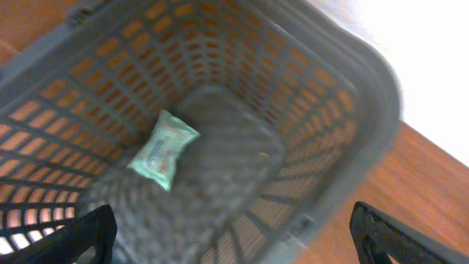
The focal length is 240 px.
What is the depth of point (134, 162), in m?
0.40
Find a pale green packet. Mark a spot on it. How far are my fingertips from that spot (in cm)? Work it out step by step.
Where the fingertips would meet: pixel (232, 216), depth: about 9.5 cm
Pale green packet: pixel (154, 161), depth: about 39.8 cm
Ahead = object depth - fingertip depth = 39.8 - 9.5 = 30.3 cm
Right of the fingertips: about -13.5 cm
Down from the fingertips: about 1.5 cm
Total distance = sqrt(ahead^2 + right^2 + down^2) = sqrt(30.3^2 + (-13.5)^2 + 1.5^2) = 33.2 cm
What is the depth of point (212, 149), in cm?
44.2
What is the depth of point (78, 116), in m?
0.30
